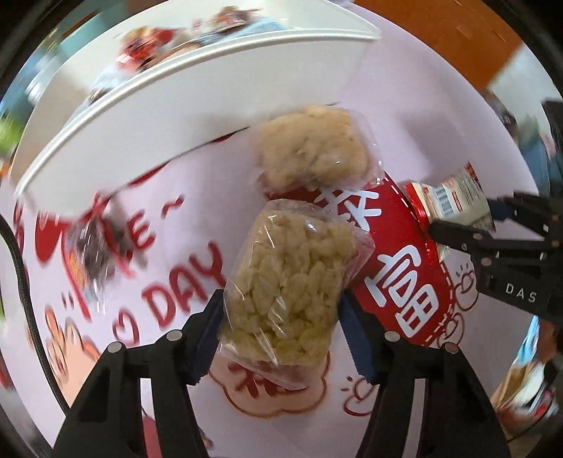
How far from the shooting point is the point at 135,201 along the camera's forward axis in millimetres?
133

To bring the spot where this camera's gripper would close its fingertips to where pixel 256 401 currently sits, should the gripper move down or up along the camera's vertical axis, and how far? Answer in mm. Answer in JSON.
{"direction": "down", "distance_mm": 72}

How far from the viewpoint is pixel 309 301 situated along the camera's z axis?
9.7 centimetres

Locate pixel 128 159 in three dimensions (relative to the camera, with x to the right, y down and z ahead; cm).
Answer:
(-11.7, -6.2, 12.9)

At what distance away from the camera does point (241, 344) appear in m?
0.093

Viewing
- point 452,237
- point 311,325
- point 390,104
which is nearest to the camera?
point 311,325

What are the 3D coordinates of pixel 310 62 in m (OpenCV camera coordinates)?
(0.022, -0.125, 0.115)

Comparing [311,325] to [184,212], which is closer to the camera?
[311,325]

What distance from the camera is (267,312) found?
95 mm

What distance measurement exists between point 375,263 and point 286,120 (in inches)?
4.22

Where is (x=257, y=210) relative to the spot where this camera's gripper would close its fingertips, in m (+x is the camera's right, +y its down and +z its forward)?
(-0.014, -0.053, 0.005)

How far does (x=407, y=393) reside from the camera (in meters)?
0.043

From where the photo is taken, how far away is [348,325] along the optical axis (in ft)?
0.293

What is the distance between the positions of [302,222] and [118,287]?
13.5 centimetres

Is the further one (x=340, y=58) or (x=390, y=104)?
(x=390, y=104)

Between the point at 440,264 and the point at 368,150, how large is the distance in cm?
10.4

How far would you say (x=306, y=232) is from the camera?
0.336ft

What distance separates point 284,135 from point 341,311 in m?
0.101

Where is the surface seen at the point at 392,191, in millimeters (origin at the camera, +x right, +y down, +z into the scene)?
(84, -36, 143)

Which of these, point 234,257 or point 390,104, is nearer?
point 234,257

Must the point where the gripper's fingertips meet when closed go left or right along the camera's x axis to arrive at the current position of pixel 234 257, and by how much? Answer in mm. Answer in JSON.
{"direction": "left", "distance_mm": 27}

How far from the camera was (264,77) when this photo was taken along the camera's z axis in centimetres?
11.8

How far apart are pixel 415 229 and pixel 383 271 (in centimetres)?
4.3

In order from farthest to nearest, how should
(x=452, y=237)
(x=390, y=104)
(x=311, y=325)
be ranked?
(x=390, y=104), (x=452, y=237), (x=311, y=325)

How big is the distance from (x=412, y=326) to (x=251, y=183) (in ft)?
0.501

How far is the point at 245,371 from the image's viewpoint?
11.7 centimetres

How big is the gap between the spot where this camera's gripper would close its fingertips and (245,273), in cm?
3.9
